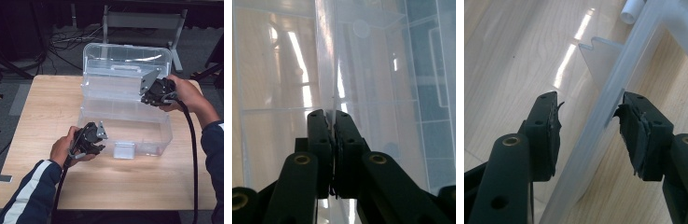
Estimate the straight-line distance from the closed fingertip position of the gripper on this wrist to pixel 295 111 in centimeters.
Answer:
19.0

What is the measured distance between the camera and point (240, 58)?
0.837ft

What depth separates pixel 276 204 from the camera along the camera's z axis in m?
0.050

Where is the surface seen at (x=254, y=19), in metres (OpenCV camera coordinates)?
(-0.126, -0.132, 0.270)

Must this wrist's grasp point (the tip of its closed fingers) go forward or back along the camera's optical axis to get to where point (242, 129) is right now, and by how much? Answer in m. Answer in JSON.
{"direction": "forward", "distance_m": 0.137}

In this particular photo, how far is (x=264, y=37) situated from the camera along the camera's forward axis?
0.904 feet

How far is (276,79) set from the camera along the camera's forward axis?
280 mm

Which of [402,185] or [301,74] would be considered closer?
[402,185]

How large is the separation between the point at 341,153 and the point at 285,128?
217 millimetres

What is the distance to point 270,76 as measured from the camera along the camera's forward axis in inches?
10.86

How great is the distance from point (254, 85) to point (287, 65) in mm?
58

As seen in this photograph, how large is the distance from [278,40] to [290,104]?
9.7 cm

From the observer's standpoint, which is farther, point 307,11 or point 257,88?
point 307,11

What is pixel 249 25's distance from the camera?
26.5 cm

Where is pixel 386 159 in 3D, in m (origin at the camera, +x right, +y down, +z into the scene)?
(0.015, 0.017, 0.075)

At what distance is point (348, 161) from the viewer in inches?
3.17

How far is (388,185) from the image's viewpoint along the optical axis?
0.062 metres

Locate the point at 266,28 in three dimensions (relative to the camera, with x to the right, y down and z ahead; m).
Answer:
(-0.112, -0.121, 0.278)

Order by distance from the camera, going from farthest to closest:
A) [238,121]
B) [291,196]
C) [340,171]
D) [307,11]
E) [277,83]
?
[307,11]
[277,83]
[238,121]
[340,171]
[291,196]

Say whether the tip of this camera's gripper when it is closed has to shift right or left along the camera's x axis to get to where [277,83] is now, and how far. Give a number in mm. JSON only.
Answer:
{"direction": "left", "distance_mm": 85}

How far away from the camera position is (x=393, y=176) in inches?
2.62

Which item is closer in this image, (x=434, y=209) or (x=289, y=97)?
(x=434, y=209)

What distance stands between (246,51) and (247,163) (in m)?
0.152

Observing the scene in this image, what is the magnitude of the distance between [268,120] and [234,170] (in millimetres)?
79

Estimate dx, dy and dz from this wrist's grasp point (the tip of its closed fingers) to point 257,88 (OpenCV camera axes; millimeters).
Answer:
(-108, -39, 152)

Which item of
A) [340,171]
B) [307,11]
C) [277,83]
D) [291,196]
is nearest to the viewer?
[291,196]

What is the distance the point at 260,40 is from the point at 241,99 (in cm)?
8.9
